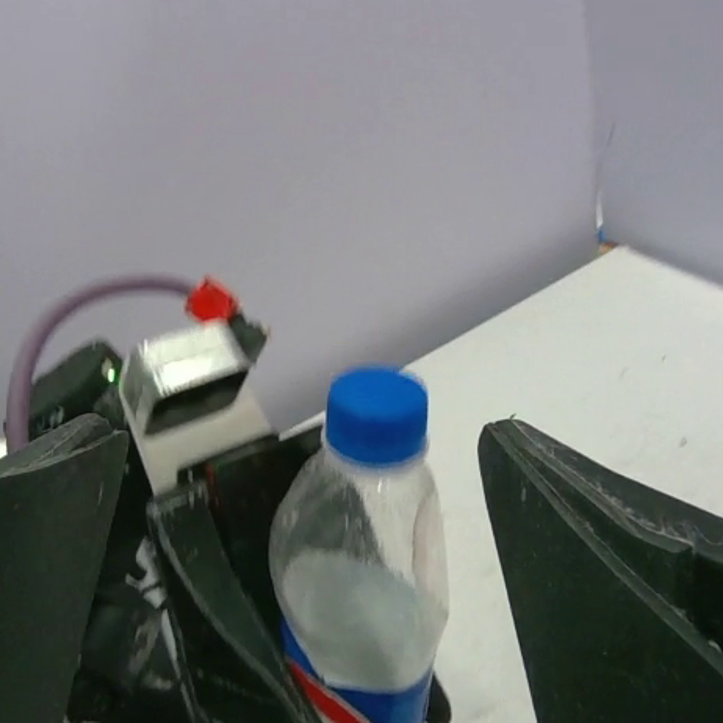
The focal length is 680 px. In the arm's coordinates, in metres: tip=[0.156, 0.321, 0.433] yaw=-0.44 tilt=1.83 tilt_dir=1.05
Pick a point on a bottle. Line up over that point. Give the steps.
Bottle: pixel (357, 554)
Where the gripper would land: (403, 685)
Offset right in the picture ≈ -0.003 m
Offset up in the picture ≈ 0.018 m
Picture right, in the arm's axes = (cos(yaw), sin(yaw)) = (cos(-0.44), sin(-0.44)) = (0.905, -0.426)
Picture up, in the arm's axes = (-sin(yaw), cos(yaw)) = (0.426, 0.905)
Move = offset right × picture right + offset up × picture up = -0.003 × (0.905, -0.426) + 0.018 × (0.426, 0.905) = (0.005, 0.018) m
Goal = tip + move = (0.156, 0.321) + (0.005, 0.018) = (0.161, 0.339) m
Length of the move = √(0.005² + 0.018²) = 0.019 m
Lined up before the move (within 0.02 m)? 0.019 < 0.02, so yes
